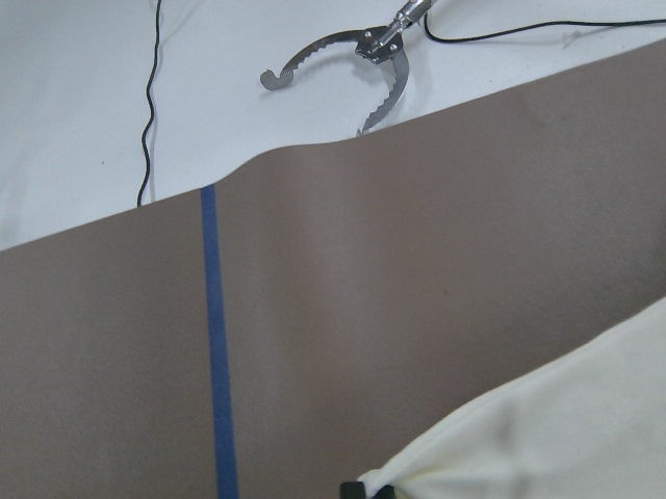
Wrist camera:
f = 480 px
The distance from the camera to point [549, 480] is 0.20 meters.
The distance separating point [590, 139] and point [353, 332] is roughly 0.17 meters.
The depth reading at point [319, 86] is 0.47 meters.
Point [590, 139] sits 0.27 meters from the camera.
